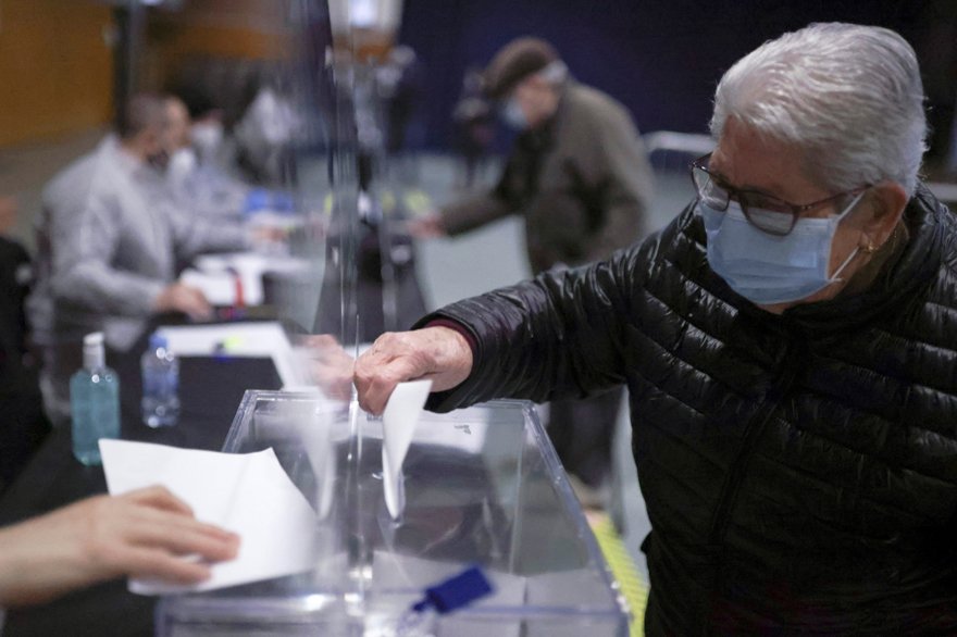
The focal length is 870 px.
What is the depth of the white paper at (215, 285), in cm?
270.3
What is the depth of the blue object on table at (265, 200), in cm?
388.9
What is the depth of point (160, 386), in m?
1.756
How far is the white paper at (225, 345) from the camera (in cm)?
218.5
